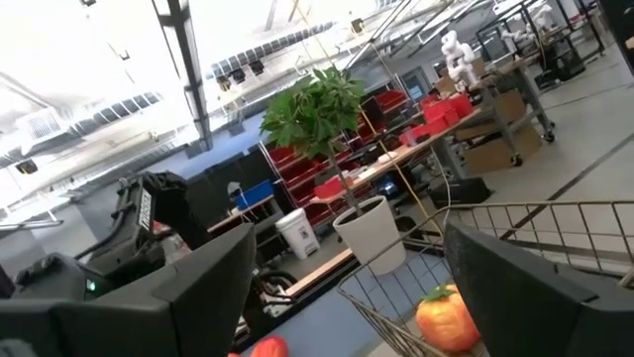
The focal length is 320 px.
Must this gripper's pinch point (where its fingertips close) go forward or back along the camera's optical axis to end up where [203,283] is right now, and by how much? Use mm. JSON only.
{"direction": "back", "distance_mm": 41}

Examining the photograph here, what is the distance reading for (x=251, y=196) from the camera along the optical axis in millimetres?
4204

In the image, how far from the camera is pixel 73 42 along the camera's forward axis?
263.2cm

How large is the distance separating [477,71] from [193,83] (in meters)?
2.742

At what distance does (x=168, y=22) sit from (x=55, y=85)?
1.862 meters

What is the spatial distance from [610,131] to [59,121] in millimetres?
5168

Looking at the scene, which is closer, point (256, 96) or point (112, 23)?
point (112, 23)

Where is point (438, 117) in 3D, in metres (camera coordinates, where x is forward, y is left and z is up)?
(2.813, -1.058, 0.552)

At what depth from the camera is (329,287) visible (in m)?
0.738

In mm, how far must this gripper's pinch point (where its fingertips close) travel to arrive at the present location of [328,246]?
3882

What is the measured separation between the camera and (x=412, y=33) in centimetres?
499.5

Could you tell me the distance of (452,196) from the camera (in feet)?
9.755

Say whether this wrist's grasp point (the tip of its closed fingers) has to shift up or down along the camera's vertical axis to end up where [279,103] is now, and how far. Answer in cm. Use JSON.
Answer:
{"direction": "up", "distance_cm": 17.4}

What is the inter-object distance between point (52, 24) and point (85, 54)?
443mm

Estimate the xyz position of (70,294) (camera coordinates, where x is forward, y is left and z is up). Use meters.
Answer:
(0.248, 0.193, -0.089)

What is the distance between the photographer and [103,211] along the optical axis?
4.732 m

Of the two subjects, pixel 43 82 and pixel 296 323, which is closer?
pixel 296 323

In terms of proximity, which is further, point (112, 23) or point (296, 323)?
point (112, 23)

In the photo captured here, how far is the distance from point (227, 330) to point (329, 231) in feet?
14.419

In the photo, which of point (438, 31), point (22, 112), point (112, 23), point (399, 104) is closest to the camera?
point (112, 23)

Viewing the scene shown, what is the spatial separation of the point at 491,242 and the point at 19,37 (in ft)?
11.010

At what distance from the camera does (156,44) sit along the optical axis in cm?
316.3

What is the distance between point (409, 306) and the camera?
50.8 centimetres

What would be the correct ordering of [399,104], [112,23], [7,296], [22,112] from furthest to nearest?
[399,104], [22,112], [112,23], [7,296]

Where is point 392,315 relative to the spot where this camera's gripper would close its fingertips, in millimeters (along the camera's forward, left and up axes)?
(401, -109, -198)

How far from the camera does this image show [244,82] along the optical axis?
15.228 ft

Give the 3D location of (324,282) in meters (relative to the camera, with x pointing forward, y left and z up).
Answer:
(0.747, -0.014, -0.237)
